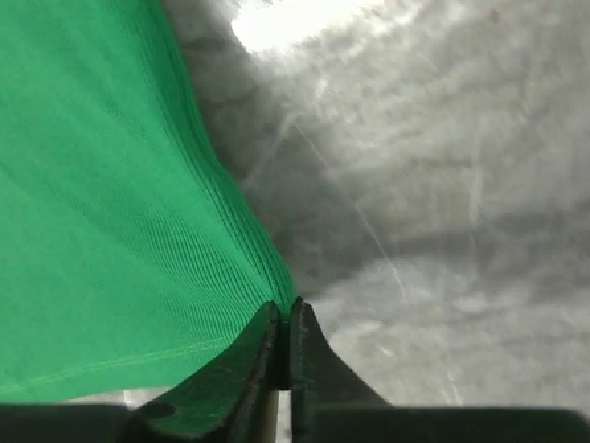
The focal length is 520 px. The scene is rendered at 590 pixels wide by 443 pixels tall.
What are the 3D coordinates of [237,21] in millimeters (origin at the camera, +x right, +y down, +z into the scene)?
(-17, -59, 159)

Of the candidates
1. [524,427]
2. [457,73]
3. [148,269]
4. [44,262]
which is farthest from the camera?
[44,262]

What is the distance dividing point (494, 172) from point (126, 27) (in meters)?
0.12

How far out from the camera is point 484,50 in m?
0.14

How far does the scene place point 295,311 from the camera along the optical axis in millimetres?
133

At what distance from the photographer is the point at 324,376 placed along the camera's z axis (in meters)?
0.09

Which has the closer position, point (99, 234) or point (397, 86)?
point (397, 86)

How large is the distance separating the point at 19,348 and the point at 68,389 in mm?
32

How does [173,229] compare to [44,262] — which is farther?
[44,262]

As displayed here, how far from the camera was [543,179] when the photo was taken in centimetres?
14.0

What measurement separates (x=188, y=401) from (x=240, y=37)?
0.12 metres

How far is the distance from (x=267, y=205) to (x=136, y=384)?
0.363 ft

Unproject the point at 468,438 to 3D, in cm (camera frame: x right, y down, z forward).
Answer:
(1.1, 1.4, 3.1)

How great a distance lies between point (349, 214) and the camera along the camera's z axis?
16.7 centimetres

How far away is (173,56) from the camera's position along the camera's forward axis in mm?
164

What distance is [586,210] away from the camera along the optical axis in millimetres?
138

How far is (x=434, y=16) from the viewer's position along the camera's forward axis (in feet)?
0.45

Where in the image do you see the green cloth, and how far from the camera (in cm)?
[17, 173], 21.2 cm
